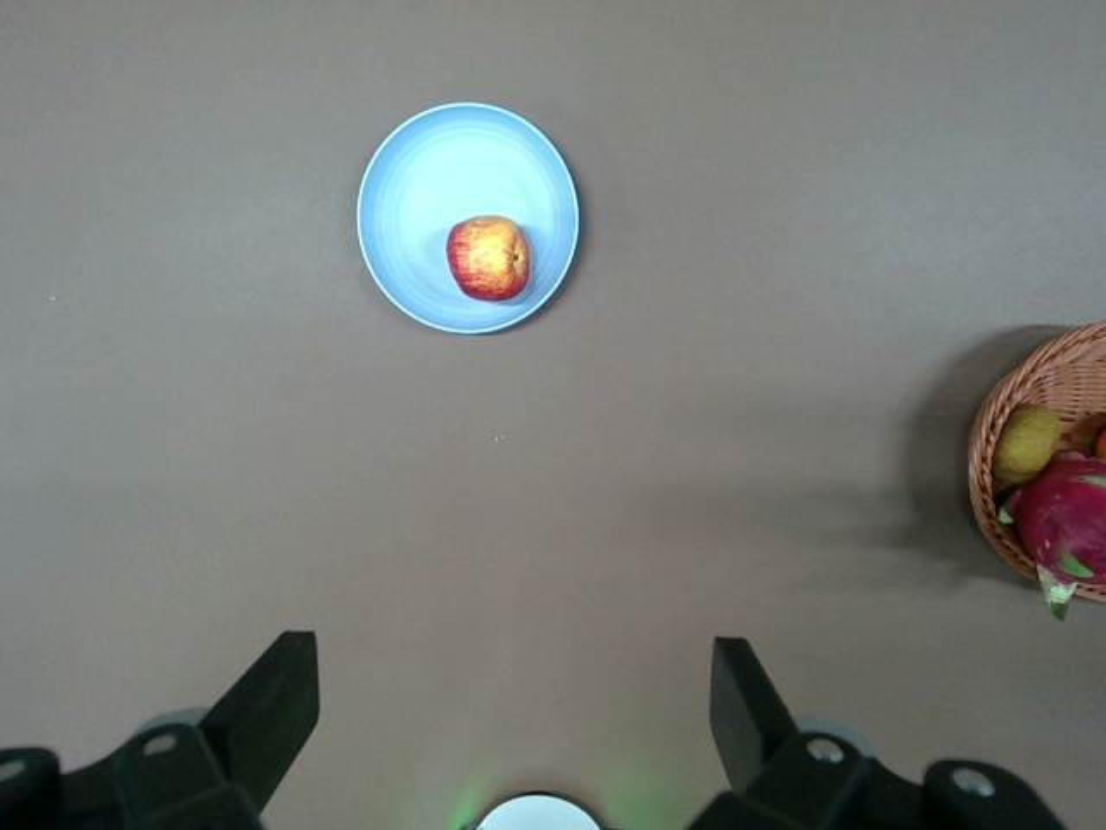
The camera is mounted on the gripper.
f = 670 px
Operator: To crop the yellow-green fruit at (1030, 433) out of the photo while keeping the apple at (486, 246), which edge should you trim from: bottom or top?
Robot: bottom
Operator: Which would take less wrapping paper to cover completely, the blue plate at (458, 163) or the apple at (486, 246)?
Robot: the apple
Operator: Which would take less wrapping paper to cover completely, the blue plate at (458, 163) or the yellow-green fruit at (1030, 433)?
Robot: the yellow-green fruit
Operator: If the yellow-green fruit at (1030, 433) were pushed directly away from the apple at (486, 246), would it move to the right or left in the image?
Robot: right
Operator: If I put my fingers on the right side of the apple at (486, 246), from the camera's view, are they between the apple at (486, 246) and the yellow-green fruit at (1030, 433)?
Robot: yes
